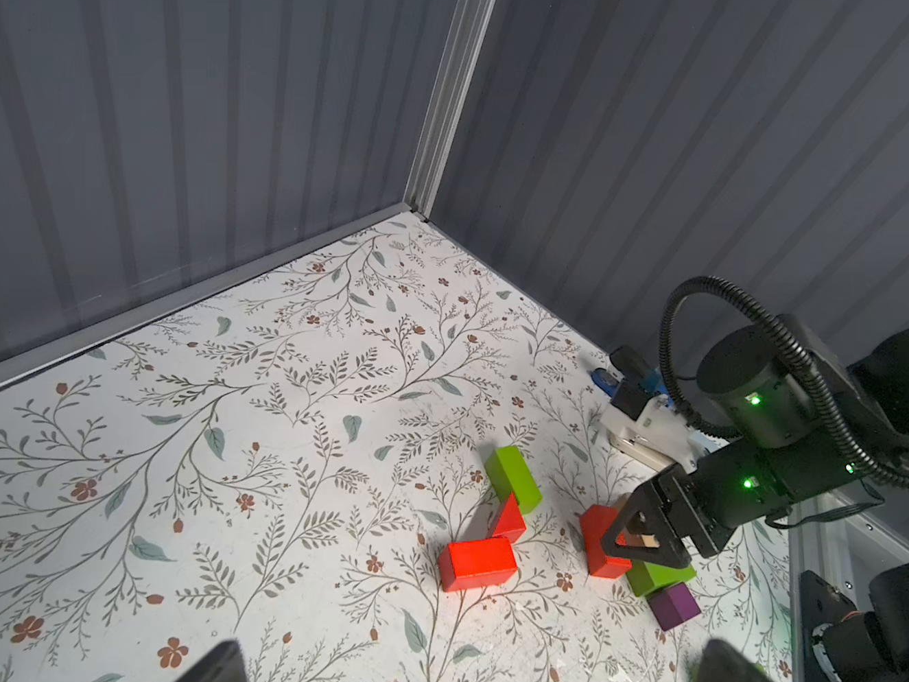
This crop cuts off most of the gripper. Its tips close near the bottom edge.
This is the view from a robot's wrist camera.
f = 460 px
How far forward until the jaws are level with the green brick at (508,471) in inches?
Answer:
12.3 inches.
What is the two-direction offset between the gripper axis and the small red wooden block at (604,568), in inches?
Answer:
Right 5.1 inches, down 9.7 inches.
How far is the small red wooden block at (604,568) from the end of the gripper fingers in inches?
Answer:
15.1 inches.
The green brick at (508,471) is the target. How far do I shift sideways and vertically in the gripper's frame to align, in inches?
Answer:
Right 1.5 inches, down 6.9 inches.
